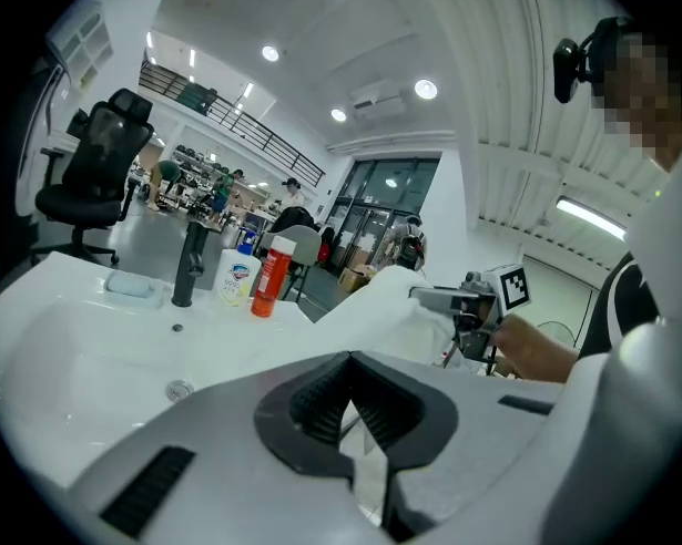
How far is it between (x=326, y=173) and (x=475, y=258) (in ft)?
19.405

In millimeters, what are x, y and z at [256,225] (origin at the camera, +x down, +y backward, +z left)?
(-874, -2892, 1576)

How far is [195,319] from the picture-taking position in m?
0.279

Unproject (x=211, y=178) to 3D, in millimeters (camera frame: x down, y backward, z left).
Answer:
(-2811, -3967, 3956)

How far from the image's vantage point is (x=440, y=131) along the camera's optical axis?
10.567 ft

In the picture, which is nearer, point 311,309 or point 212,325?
point 212,325

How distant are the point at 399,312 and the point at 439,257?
358.8cm

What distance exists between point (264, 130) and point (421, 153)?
16.570ft

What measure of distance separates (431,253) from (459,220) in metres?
0.937

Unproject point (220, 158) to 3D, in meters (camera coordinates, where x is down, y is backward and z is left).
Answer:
(-3.452, -3.908, 3.734)

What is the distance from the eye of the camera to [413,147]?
397.5cm

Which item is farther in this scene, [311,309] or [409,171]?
[409,171]

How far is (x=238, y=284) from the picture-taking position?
34.4cm

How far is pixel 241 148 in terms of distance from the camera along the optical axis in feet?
13.497

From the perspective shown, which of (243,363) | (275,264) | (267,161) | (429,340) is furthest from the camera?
(267,161)

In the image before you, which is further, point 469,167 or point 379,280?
point 469,167

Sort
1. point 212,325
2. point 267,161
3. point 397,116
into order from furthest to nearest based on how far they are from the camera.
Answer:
point 267,161, point 397,116, point 212,325

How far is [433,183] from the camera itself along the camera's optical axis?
3.496 m

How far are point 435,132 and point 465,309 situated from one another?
5430 mm

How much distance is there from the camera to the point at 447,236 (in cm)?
314.3

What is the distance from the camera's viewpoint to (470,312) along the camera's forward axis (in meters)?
0.202

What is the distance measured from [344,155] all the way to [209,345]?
714.2 cm

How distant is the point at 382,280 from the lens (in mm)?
241
